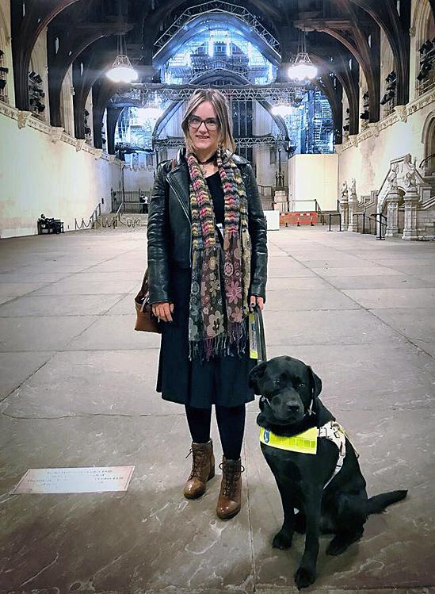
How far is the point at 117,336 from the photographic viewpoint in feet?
18.8

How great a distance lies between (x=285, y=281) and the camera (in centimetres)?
955

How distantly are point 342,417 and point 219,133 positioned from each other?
196 centimetres

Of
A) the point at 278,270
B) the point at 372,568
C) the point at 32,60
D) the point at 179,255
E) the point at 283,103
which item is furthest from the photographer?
the point at 283,103

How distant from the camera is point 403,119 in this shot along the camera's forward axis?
27156 millimetres

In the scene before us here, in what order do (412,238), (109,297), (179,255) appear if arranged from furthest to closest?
(412,238) > (109,297) > (179,255)

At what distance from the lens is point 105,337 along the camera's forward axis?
18.7ft

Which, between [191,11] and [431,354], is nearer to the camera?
[431,354]

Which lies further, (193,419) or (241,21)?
(241,21)

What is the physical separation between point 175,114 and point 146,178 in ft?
20.6

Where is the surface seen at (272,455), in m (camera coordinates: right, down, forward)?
(0.21, 0.60, 2.06)

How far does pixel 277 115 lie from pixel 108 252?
34249 millimetres

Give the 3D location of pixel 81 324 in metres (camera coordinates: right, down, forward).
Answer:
(-1.60, 0.32, 6.35)

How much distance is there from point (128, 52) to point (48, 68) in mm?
4663

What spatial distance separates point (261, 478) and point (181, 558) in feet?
2.48

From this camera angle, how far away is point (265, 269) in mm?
2566

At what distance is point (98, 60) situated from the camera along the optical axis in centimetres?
3516

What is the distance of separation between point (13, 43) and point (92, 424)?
87.6ft

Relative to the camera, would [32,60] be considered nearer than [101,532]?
No

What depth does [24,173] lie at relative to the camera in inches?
1065

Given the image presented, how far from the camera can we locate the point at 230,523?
7.82 ft

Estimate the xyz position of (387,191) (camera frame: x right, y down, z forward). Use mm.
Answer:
(7356, -4550, 23391)

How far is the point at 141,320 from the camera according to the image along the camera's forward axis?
103 inches
